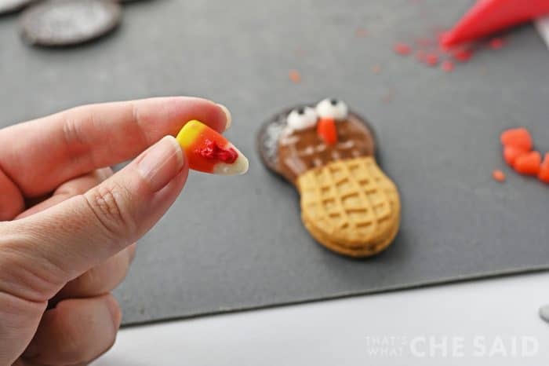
1. Determine whether the candy corn is positioned farther from the camera than the turkey cookie near <333, 177>.
No
2. distance from the spot at <270, 129> to the turkey cookie near <333, 177> (m)?
About 0.039 m
3. distance camera the spot at <404, 138>
Measure in m.
About 0.349 m
